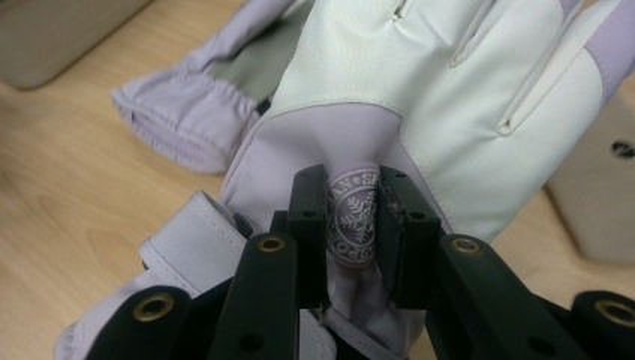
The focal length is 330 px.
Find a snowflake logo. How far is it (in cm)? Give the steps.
Location: (354, 218)
Edge pixels: (350, 267), (354, 170)
Span in pixels = sqrt((354 - 350)^2 + (267 - 170)^2) = 97 px
Real span ≈ 2.9 cm
Depth = focal length * real span / span in pixels = 330 * 2.9 / 97 = 9.9 cm
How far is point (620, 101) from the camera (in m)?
0.250
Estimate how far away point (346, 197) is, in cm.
9.6
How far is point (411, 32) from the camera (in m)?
0.097
